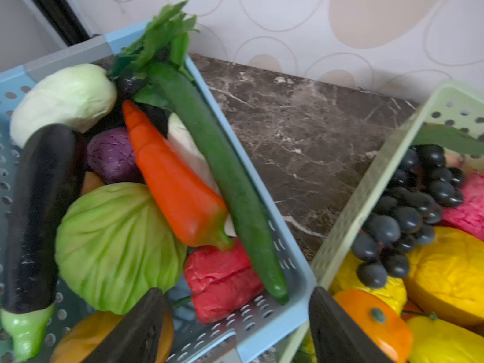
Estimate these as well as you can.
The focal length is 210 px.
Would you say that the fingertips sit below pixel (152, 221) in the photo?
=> Yes.
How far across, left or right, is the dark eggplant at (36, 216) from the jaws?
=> Roughly 143 millimeters to the left.
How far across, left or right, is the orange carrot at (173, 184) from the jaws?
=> Roughly 45 millimeters to the left.
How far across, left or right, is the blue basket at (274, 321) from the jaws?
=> Roughly 26 millimeters to the right.
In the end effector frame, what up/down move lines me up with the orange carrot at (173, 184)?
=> Estimate: 18 millimeters up.
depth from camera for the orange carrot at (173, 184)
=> The orange carrot at (173, 184) sits about 153 millimeters away.
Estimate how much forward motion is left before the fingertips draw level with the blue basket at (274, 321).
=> The blue basket at (274, 321): 18 millimeters.
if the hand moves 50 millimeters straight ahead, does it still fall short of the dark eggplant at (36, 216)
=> Yes.
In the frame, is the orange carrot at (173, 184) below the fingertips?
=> No.
